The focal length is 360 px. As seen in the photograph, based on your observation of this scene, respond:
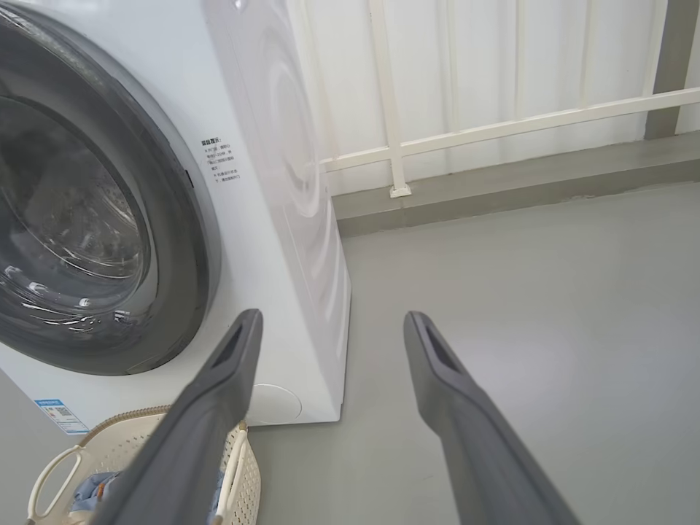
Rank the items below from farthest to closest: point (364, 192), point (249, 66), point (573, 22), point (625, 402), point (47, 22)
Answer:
point (364, 192) → point (573, 22) → point (625, 402) → point (249, 66) → point (47, 22)

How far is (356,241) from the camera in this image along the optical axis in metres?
1.194

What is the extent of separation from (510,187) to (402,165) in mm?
336

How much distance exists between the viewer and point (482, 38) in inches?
40.24

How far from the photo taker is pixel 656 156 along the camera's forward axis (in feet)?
3.589

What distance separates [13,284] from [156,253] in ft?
0.853

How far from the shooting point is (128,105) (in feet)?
1.025

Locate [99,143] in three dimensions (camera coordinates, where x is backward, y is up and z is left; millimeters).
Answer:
(-344, 121, 253)

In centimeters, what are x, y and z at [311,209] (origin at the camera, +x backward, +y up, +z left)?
(-59.7, 8.7, 6.3)

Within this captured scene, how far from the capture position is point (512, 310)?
2.521ft

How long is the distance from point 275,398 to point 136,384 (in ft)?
0.764

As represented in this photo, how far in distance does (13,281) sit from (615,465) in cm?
85.2

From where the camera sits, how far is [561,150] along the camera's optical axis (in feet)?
4.100

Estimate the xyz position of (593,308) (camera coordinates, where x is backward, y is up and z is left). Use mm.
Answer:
(-727, -90, -468)

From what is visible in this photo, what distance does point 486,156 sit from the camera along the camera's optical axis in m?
1.274

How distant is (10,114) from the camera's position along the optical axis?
14.40 inches

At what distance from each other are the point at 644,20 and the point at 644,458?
42.75 inches

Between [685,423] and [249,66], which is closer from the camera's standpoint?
[249,66]

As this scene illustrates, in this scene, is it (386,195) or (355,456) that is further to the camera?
(386,195)

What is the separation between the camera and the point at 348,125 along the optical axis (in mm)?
1163

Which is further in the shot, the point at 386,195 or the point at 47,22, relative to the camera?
the point at 386,195

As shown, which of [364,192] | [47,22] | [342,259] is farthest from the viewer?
[364,192]

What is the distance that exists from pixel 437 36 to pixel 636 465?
1061 mm
